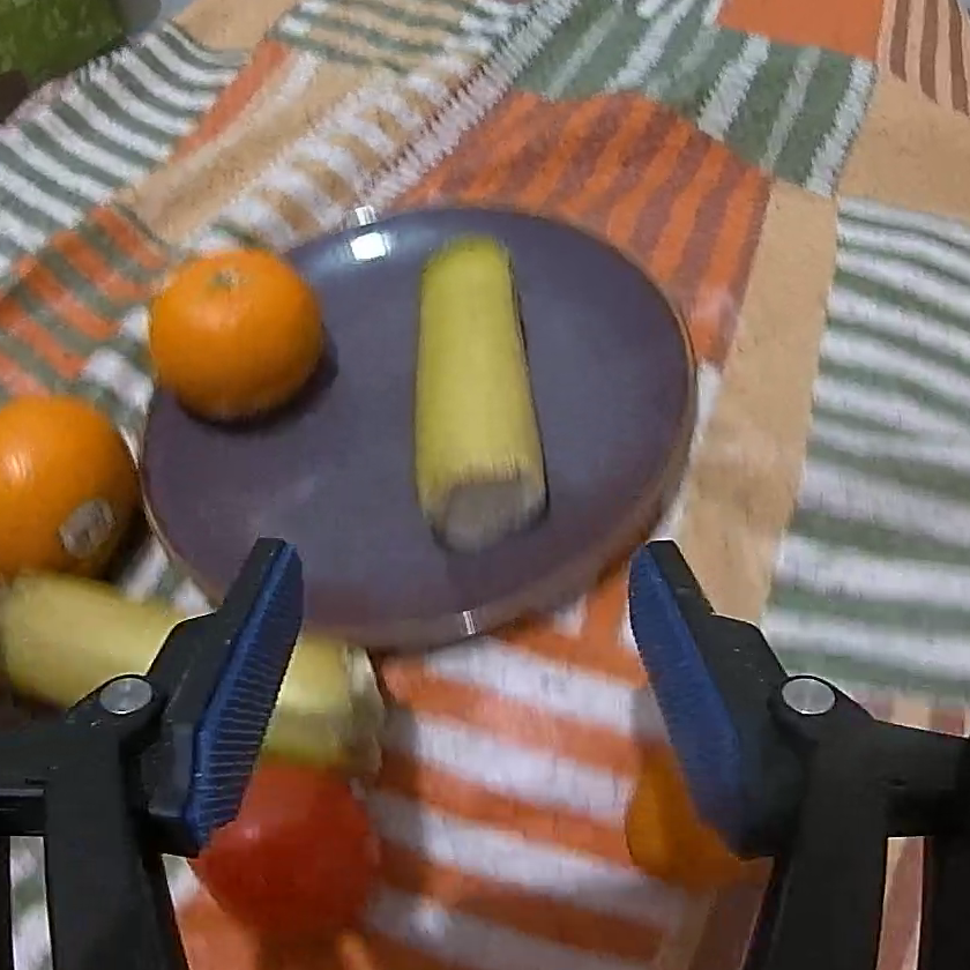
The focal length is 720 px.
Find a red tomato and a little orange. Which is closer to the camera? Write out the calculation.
Red tomato: pixel (292, 867), depth ≈ 12.2 cm
Little orange: pixel (234, 325), depth ≈ 23.0 cm
Compare the depths: 12.2 < 23.0
Closer: red tomato
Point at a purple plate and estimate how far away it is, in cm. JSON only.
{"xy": [323, 476], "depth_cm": 23.4}
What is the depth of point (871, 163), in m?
0.348
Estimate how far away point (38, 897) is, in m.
0.128
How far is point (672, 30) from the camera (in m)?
0.407
